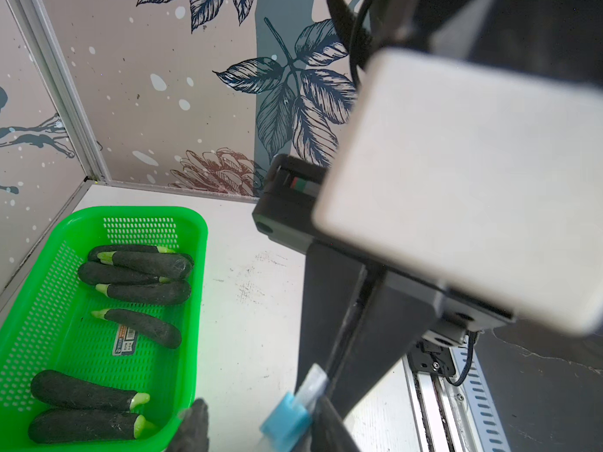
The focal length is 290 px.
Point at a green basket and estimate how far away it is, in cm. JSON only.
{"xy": [50, 335], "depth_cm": 45.7}
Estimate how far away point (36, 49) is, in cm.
56.9
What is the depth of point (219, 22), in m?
0.49
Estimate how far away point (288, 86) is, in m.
0.56
